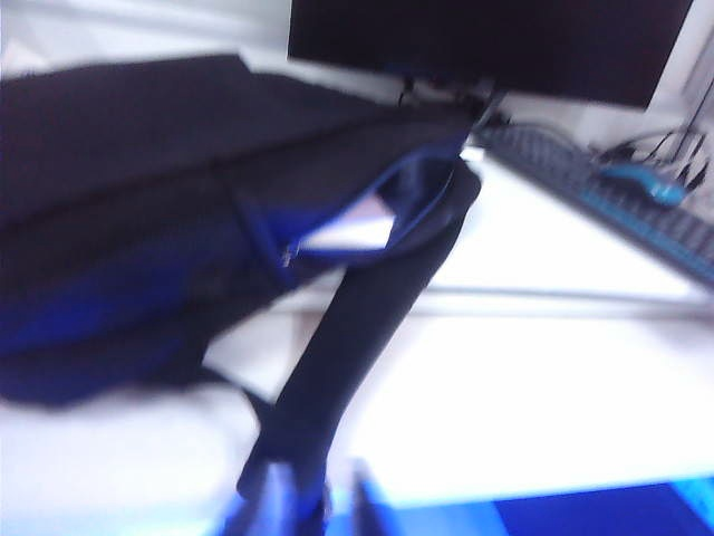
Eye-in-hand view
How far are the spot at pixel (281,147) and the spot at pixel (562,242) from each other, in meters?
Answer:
about 0.316 meters
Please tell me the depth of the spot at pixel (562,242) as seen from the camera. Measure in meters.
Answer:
about 0.519 meters
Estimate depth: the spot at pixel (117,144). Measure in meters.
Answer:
about 0.325 meters
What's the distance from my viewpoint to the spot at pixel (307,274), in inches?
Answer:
about 14.2 inches
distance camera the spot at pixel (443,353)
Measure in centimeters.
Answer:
about 41.5 centimeters
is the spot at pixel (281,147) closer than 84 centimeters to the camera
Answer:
yes
